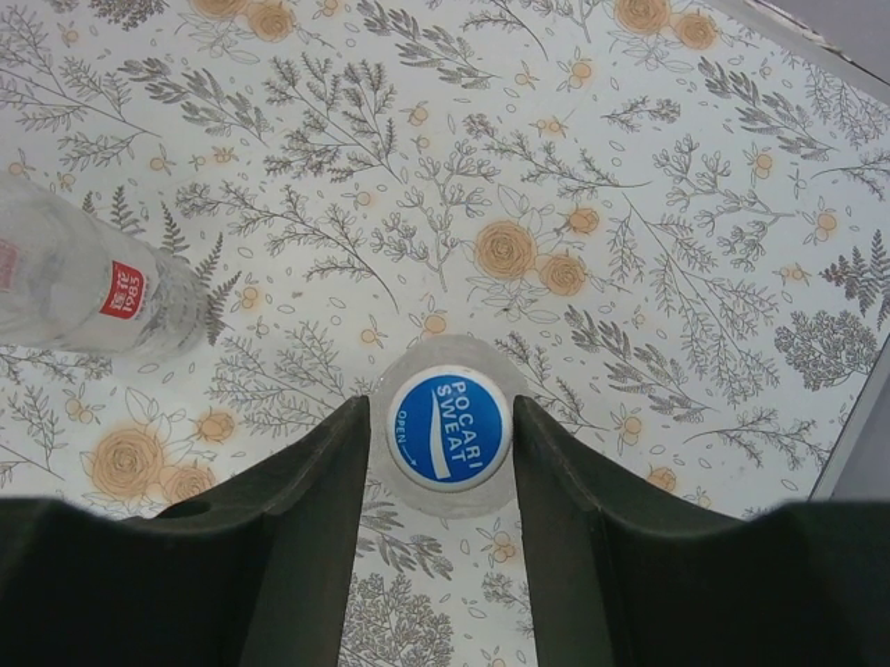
**Ignore everything else; how wide is the blue cap at (449, 424)?
A: 0.007 m
B: 0.015 m
C: 0.030 m
D: 0.004 m**
C

**I want the one farther from the camera, the bottle at (85, 288) or the blue cap at (449, 424).
A: the blue cap
B: the bottle**
B

